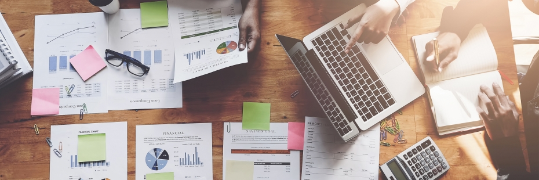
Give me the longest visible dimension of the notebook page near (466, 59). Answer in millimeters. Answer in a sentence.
I'd say 214 millimetres.

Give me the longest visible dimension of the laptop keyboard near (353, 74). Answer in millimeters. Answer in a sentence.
I'd say 256 millimetres.

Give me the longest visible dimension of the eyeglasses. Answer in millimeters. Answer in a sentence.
I'd say 133 millimetres.

